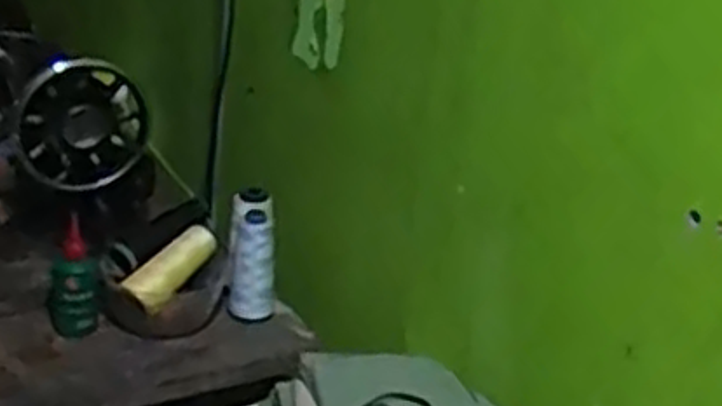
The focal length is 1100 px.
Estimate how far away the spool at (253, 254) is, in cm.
113.3
